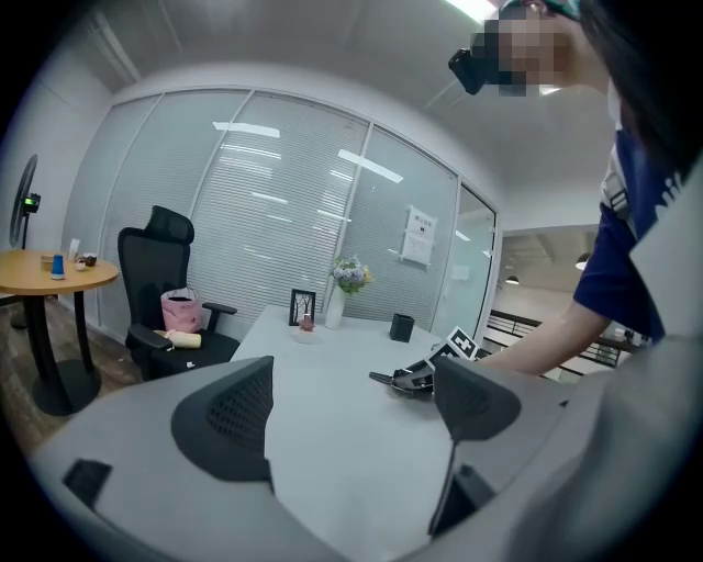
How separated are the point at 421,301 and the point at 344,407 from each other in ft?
4.365

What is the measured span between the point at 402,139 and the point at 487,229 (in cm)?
153.9

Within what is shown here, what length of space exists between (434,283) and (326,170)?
1.332 metres

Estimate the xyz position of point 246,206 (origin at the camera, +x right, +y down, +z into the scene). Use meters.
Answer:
(-0.707, -0.491, 0.930)

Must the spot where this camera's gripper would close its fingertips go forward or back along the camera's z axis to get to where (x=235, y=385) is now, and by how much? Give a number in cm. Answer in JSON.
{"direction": "back", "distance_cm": 6.0}

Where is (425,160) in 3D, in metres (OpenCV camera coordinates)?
(0.695, -1.174, 1.333)

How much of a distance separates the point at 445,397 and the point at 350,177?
4.447ft

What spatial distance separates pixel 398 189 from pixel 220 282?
59.68 inches

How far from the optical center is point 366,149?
1.134 meters

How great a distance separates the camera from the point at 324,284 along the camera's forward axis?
1149 mm

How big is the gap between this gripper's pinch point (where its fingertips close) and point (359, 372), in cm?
37.2

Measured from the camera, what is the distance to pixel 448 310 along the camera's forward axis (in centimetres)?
163.8

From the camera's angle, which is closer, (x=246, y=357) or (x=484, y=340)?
(x=246, y=357)

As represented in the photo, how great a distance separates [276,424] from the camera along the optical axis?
0.201 m

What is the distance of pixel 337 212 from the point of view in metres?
1.125

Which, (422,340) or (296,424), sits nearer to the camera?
(296,424)

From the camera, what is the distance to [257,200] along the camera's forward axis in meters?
0.948

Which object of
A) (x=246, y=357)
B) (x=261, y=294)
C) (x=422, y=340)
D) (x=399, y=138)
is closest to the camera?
(x=246, y=357)

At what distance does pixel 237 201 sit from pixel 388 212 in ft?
3.611

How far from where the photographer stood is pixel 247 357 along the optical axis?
1.161 ft

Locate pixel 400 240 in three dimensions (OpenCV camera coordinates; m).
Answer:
(0.380, -0.332, 1.316)

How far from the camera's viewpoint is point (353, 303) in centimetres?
123.8

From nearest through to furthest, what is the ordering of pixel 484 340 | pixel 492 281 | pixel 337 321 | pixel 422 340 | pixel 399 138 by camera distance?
pixel 337 321 → pixel 422 340 → pixel 399 138 → pixel 492 281 → pixel 484 340

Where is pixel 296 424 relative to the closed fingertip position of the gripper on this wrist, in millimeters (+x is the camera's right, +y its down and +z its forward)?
(-103, 181, 103)

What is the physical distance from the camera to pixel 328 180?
108.1cm

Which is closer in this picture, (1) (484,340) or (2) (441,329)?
(2) (441,329)

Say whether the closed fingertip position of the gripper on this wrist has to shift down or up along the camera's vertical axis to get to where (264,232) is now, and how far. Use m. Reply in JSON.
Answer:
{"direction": "up", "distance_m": 0.376}
